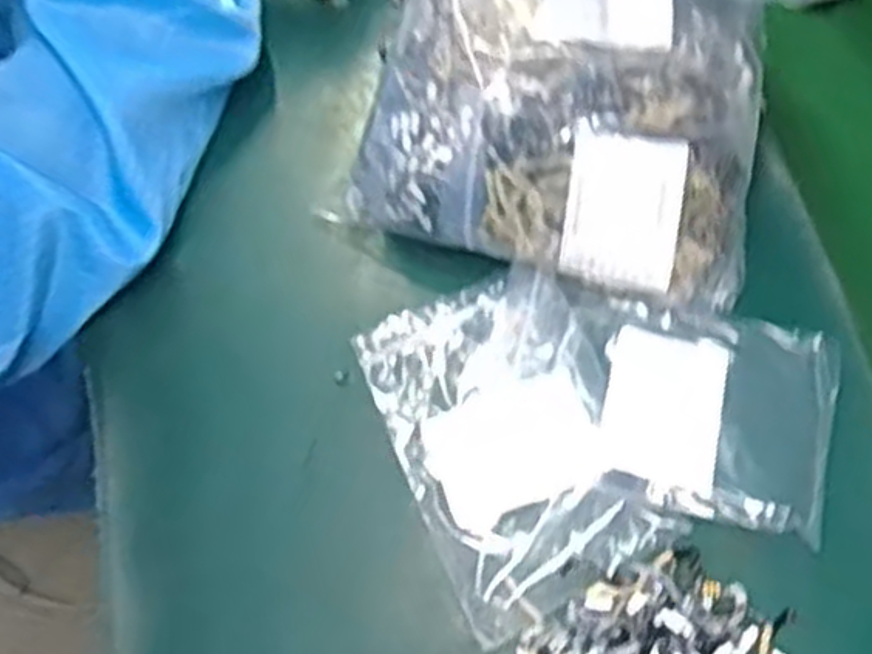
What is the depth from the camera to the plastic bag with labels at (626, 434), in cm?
47.7
